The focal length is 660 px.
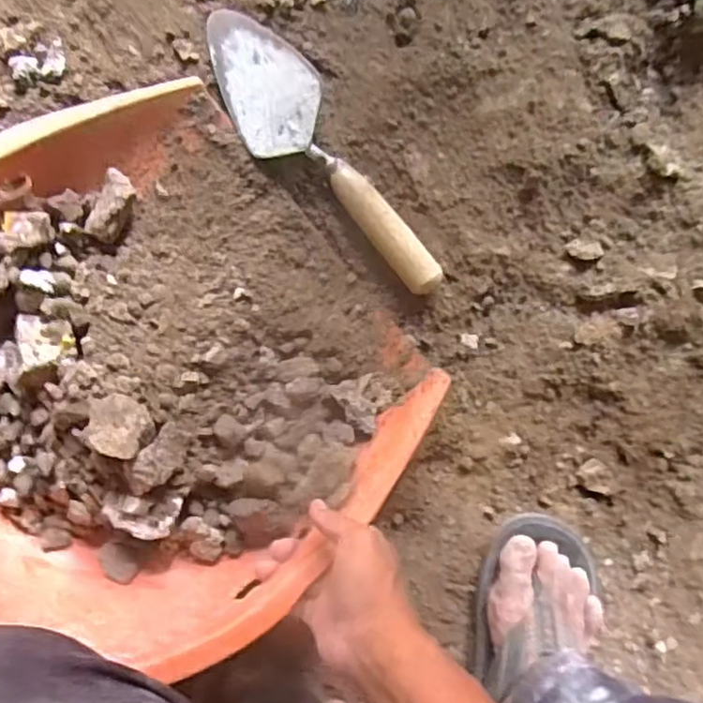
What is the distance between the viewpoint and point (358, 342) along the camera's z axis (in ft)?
1.923

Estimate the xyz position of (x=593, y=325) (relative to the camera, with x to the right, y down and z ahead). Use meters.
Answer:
(0.219, -0.023, 0.611)

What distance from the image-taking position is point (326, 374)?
1.889 ft

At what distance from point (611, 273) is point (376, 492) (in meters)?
0.291

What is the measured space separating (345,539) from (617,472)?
0.298 meters

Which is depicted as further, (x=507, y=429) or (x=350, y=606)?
(x=507, y=429)

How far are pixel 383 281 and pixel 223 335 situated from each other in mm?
151

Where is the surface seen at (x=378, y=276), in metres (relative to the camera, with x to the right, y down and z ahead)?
(0.023, -0.067, 0.595)

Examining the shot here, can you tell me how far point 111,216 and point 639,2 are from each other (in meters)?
0.474

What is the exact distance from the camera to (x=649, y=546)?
2.024ft

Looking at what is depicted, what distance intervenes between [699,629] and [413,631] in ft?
1.168

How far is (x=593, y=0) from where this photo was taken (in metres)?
0.581

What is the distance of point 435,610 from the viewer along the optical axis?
0.588m

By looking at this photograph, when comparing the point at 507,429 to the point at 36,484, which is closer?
the point at 36,484

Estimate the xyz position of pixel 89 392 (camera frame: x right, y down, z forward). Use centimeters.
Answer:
(-20.9, 3.3, 52.3)

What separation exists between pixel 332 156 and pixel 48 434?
33.4cm

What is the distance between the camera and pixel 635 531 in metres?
0.614

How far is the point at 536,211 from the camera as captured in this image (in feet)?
1.961

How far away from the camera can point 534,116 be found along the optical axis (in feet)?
1.913

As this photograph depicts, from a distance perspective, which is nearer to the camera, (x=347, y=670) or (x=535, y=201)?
(x=347, y=670)

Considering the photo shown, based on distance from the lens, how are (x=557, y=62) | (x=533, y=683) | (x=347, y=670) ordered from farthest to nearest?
(x=557, y=62) > (x=533, y=683) > (x=347, y=670)

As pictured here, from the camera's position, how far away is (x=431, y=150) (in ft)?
1.934

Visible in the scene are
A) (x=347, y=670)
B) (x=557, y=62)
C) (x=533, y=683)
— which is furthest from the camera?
(x=557, y=62)
